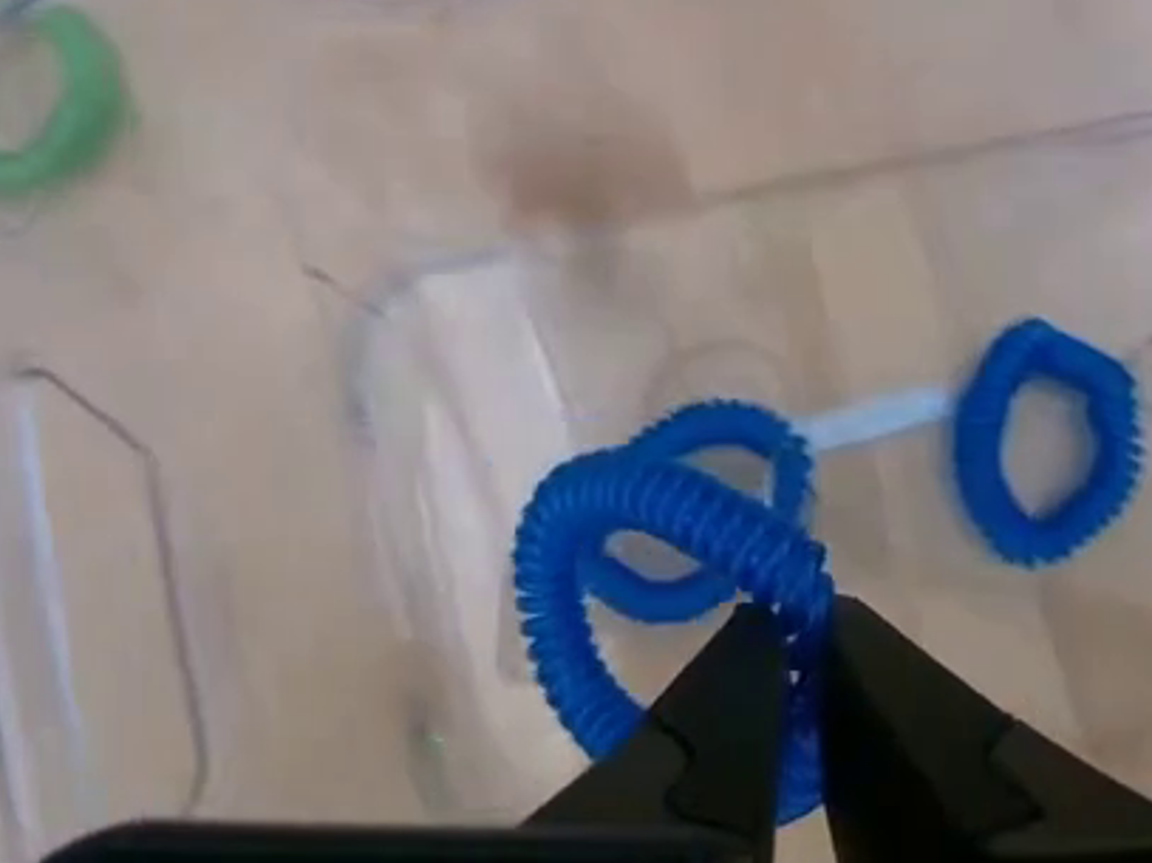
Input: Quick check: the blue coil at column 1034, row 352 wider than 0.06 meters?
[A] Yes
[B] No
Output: [B]
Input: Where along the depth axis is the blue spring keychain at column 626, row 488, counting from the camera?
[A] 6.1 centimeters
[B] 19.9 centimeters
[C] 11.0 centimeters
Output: [C]
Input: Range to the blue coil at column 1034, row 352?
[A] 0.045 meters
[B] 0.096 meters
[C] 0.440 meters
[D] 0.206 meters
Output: [D]
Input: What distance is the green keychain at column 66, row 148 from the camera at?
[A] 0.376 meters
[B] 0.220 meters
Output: [B]
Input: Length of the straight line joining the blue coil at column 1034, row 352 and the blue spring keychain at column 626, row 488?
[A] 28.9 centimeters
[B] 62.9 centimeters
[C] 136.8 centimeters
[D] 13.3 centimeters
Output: [D]
